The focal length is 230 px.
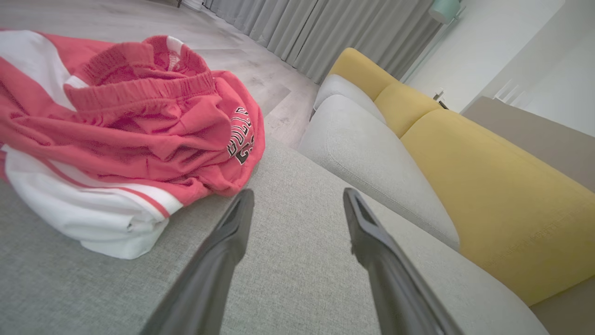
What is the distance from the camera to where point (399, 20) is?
9.737ft

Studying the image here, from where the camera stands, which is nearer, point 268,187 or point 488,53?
point 268,187

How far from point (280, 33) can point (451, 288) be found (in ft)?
11.972

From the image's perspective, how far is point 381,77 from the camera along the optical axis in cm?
254.8

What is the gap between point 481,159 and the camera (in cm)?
91.4

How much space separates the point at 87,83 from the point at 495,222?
1.005 meters

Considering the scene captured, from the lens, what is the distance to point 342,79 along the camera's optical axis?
231.8 cm

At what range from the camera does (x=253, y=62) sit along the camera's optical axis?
2288 mm

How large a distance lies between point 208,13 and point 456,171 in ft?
11.333

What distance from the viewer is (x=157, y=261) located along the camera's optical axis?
161 mm

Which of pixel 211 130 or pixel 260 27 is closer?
pixel 211 130

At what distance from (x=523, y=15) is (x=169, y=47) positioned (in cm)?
253.8

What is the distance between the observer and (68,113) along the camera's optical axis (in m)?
0.136

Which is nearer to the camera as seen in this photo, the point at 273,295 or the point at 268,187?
the point at 273,295

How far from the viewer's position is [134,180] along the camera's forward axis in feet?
0.485

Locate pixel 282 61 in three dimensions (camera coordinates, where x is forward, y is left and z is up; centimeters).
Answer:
(319.2, 21.9, 165.5)

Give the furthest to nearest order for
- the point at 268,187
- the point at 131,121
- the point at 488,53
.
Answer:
the point at 488,53 > the point at 268,187 > the point at 131,121

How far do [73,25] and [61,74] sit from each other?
1432 millimetres

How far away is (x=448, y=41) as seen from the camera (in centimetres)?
253.9

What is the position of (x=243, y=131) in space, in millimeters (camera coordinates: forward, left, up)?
(218, 52, 45)

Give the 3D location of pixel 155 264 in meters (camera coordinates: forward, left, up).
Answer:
(0.159, 0.102, -0.061)

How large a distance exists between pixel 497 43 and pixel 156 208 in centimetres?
253.0

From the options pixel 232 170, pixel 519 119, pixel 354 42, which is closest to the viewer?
pixel 232 170
